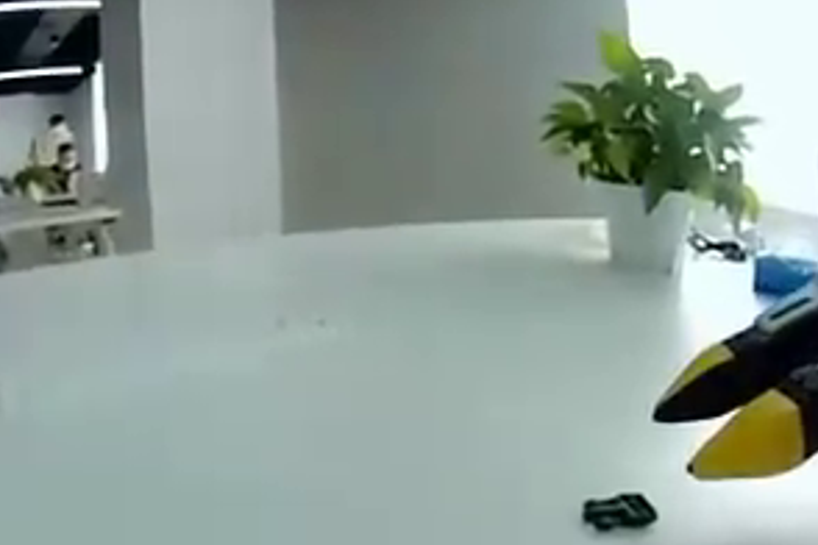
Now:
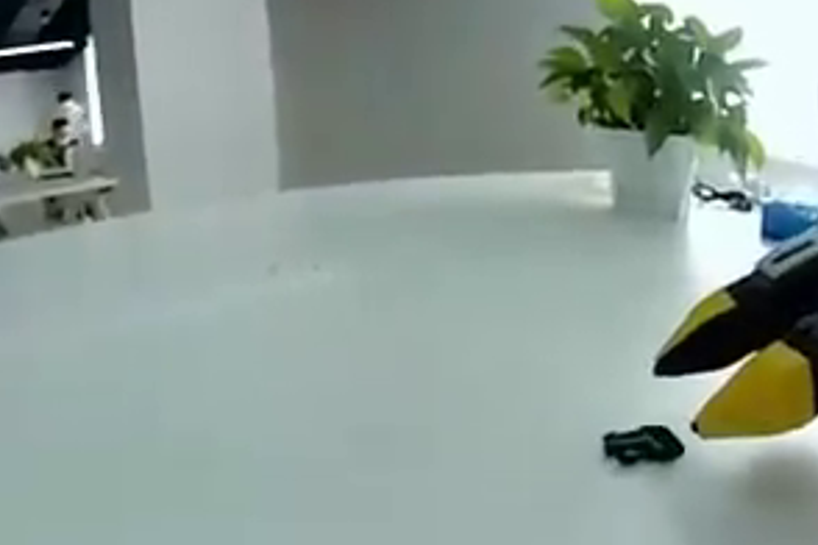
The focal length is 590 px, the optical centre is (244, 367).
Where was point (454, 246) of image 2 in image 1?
[454, 299]
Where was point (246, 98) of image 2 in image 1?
[250, 134]
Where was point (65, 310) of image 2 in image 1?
[74, 349]
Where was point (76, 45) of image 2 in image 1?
[84, 71]
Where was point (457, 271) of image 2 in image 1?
[456, 325]
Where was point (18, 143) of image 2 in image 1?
[22, 166]
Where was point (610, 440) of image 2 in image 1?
[590, 507]
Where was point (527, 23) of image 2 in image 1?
[529, 70]
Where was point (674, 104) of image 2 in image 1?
[672, 159]
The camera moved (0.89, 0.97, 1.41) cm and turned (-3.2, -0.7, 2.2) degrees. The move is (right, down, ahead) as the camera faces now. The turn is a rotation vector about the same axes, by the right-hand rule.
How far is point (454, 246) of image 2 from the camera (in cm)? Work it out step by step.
Match in image 1: (454, 299)
Lens distortion: too large to triangulate
Estimated depth ~ 53.4 cm
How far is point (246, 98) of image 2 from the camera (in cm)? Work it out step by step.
Match in image 1: (250, 134)
Lens distortion: too large to triangulate
Estimated depth ~ 265.5 cm
